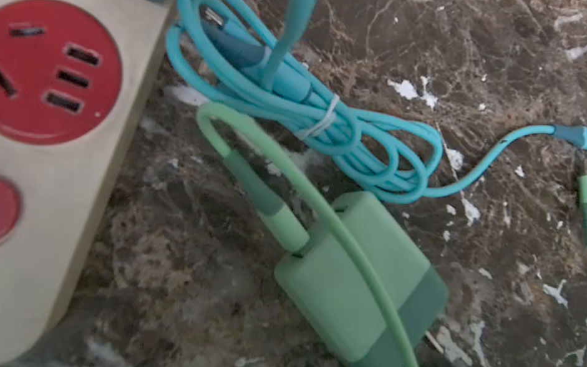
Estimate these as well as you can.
Input: Compare the depth of the surface at 83,190 and the green charger @ 355,288; which is closer to the camera? Tell me briefly.
Output: The surface at 83,190, I think.
Input: Determine whether the surface at 164,281 is located at a distance greater than 10 cm from the camera.
Output: yep
Input: From this vantage point, how far off is the surface at 569,108? Tell me briefly.
Output: It's roughly 21.1 cm from the lens.
